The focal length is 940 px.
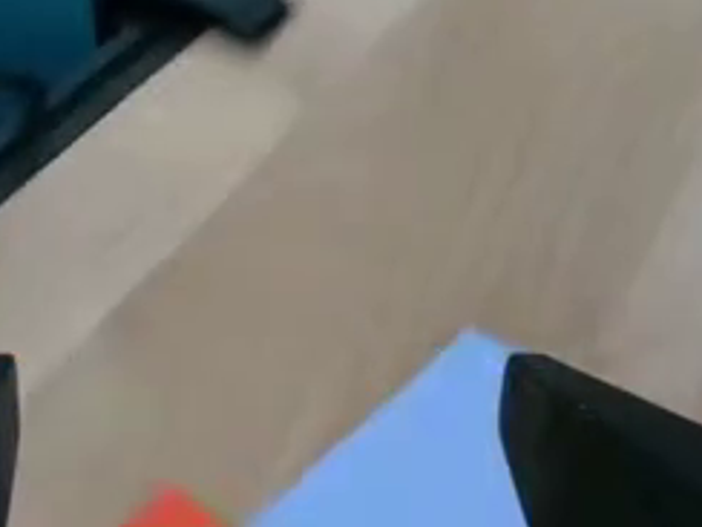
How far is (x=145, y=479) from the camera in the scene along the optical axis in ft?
0.606

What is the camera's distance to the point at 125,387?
19.7cm

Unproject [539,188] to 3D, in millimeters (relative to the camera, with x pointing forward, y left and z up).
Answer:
(252, -47, 19)

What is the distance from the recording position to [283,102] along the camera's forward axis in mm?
261

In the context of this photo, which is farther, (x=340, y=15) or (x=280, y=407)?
(x=340, y=15)

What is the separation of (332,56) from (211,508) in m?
0.146

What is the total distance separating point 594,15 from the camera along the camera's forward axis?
0.998 ft

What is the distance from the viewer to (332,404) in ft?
0.663

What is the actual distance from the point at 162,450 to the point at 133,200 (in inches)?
2.76

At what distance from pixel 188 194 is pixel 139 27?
0.071 meters

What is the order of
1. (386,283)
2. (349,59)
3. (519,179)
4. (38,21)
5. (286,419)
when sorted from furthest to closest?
(38,21), (349,59), (519,179), (386,283), (286,419)

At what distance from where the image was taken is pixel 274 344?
210 mm

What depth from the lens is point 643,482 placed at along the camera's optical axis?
3.40 inches

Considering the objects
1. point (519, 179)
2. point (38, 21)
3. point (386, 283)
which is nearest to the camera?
point (386, 283)

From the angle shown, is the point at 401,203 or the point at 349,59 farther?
the point at 349,59

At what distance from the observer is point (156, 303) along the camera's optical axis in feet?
0.694

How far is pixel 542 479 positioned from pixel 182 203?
0.487ft

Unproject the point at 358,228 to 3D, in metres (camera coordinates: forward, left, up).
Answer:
(0.235, -0.001, 0.009)

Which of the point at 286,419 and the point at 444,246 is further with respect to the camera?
the point at 444,246

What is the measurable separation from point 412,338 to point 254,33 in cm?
11.0

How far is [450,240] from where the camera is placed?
0.775 ft

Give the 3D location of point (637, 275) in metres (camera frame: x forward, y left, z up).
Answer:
(0.238, -0.066, -0.002)
